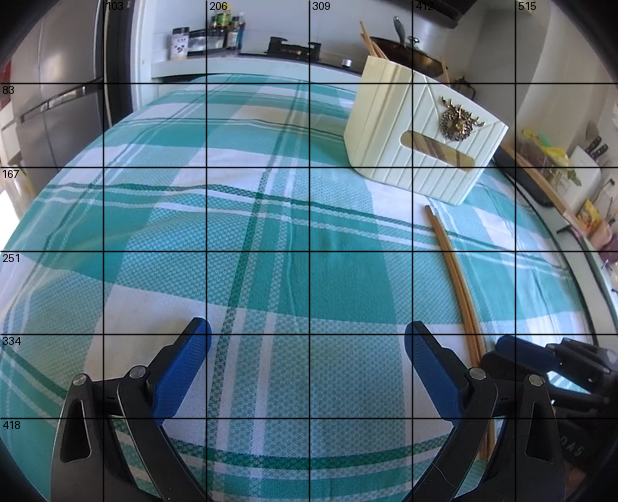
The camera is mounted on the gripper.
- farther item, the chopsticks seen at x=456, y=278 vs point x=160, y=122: point x=160, y=122
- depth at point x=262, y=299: 12.9 cm
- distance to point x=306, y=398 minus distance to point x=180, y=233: -4.4 cm
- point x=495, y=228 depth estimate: 25.0 cm
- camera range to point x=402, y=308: 14.4 cm
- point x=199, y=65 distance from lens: 45.0 cm
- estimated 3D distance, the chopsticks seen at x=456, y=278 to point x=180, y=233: 21.0 cm
